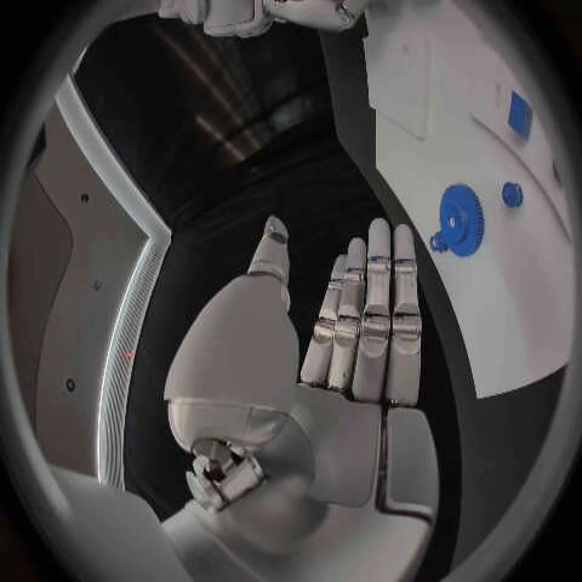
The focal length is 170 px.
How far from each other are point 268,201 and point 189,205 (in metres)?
0.952

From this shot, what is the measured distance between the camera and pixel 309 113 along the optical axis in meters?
0.861

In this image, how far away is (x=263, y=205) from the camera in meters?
1.097

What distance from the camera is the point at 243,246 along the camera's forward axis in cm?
103.4

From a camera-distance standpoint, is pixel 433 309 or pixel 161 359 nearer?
pixel 433 309

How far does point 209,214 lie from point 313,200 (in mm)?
1029

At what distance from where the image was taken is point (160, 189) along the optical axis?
1237 millimetres

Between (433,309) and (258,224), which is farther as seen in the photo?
(258,224)

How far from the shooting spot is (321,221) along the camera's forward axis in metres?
0.872

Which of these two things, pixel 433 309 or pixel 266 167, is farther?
pixel 266 167

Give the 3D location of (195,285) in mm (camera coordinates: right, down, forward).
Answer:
(-728, -41, 1108)

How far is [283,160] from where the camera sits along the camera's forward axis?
3.660ft

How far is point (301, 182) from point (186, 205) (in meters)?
1.215

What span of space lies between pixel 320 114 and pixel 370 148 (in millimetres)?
891

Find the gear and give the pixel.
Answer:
(461, 218)

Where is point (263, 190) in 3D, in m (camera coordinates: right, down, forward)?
(-0.225, -0.624, 1.162)

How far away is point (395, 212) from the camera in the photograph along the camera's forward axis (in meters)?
0.280

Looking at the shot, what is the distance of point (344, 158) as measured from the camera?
3.255ft
